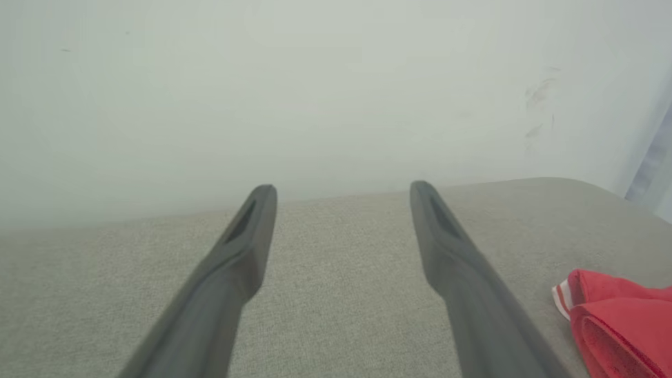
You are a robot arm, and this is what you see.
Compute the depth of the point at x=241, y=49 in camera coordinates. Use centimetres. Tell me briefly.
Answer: I'd estimate 50.5 cm.
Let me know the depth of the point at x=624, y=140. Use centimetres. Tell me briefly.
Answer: That's 86.1 cm.
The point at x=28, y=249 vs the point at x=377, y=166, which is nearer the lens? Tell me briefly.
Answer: Pretty sure it's the point at x=28, y=249.
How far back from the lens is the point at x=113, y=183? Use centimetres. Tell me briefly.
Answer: Around 54.8 cm.
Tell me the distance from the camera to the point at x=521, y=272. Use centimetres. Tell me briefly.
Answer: The depth is 33.7 cm.
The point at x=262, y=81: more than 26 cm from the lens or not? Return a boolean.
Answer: true
